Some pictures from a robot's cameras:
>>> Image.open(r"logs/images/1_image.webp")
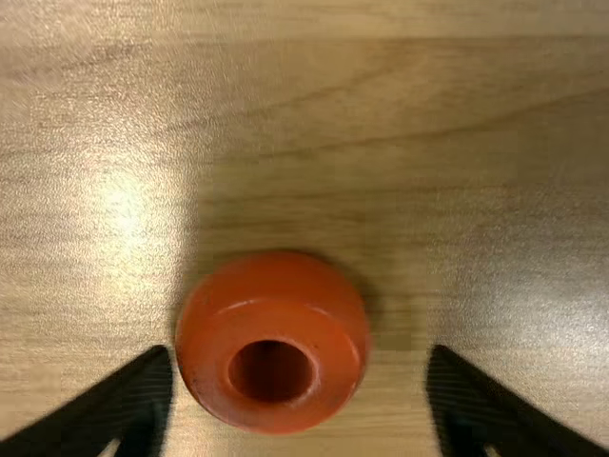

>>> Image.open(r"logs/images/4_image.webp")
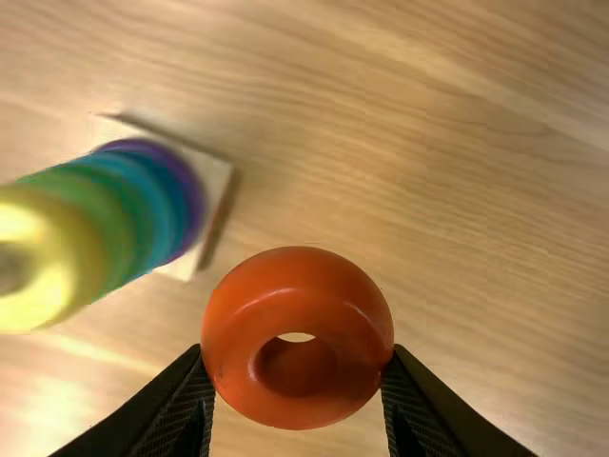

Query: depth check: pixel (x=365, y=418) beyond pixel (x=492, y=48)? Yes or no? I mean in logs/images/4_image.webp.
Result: yes
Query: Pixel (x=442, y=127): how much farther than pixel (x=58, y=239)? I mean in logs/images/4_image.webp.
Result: 12.4 cm
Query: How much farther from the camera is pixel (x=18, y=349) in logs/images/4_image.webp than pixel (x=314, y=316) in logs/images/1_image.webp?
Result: 20.8 cm
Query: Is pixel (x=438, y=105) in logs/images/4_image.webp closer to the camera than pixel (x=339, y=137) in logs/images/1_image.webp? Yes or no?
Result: no
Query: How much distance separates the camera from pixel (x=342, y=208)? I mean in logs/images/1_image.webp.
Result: 8.2 cm
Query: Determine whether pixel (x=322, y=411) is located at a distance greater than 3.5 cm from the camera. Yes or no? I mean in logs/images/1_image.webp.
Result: yes
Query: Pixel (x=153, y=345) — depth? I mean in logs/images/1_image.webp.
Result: 9.7 cm
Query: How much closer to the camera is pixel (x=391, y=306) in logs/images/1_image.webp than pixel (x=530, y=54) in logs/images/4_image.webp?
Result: 13.5 cm
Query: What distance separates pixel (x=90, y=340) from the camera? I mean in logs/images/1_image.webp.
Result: 9.7 cm
